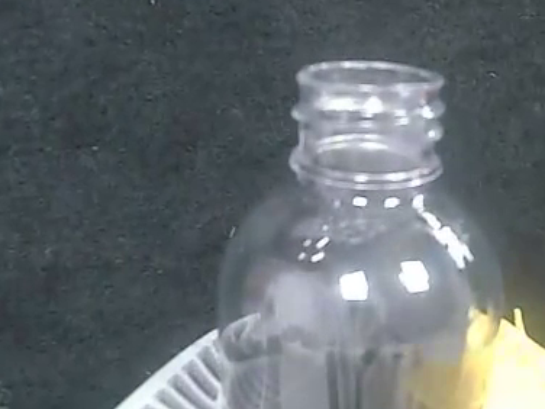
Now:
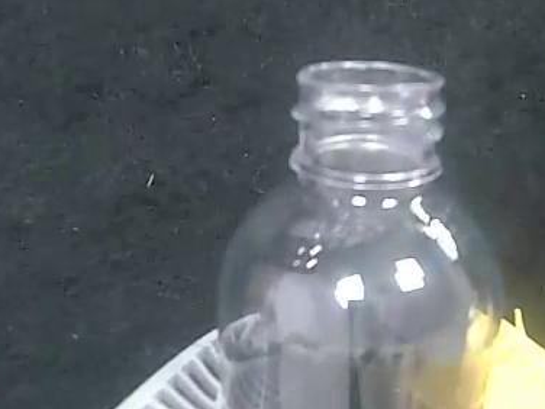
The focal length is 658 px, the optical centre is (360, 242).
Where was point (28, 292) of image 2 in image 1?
[112, 328]
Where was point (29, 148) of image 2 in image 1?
[128, 195]
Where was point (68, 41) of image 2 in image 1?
[173, 99]
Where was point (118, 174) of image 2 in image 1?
[204, 225]
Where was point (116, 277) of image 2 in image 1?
[193, 321]
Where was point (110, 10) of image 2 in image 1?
[213, 74]
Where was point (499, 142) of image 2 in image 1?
out of view
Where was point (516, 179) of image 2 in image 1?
out of view
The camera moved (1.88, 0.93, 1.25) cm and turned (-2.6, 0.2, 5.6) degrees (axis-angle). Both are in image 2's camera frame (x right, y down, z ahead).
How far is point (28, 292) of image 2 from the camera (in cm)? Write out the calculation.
Match in image 1: (112, 328)
Lens distortion: small
Without the rotation = (112, 328) rotated by (2.6, -0.2, -5.6) degrees = (119, 322)
Shift in x = 119 - 28 = 91 px
Pixels from centre = 119 - 360 = -241 px
Depth = (focal length * move right - pixels from centre * move ahead) / shift = (658 * 1.88 - (-241) * 1.25) / 91 = (1237.04 - (-301.25)) / 91 = 1538.29 / 91 = 16.9 cm
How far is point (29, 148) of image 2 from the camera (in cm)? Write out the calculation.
Match in image 1: (128, 195)
Lens distortion: small
Without the rotation = (128, 195) rotated by (2.6, -0.2, -5.6) degrees = (120, 188)
Shift in x = 120 - 29 = 91 px
Pixels from centre = 120 - 360 = -240 px
Depth = (focal length * move right - pixels from centre * move ahead) / shift = (658 * 1.88 - (-240) * 1.25) / 91 = (1237.04 - (-300)) / 91 = 1537.04 / 91 = 16.9 cm
